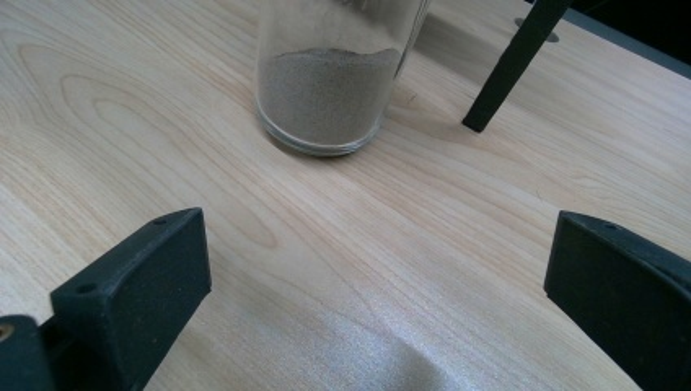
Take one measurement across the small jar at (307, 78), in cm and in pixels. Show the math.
Physical size ≈ 5.3 cm
Edges: (256, 78), (395, 78)
Size in pixels = 395 − 256 = 139 px
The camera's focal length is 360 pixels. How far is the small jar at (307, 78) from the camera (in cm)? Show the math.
Depth = focal length × physical size / size in pixels = 360 × 5.3 / 139 = 13.7 cm
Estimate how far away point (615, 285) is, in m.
0.069
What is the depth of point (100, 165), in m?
0.122
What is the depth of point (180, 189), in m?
0.124
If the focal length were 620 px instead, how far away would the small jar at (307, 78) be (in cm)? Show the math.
Depth = focal length × physical size / size in pixels = 620 × 5.3 / 139 = 23.6 cm
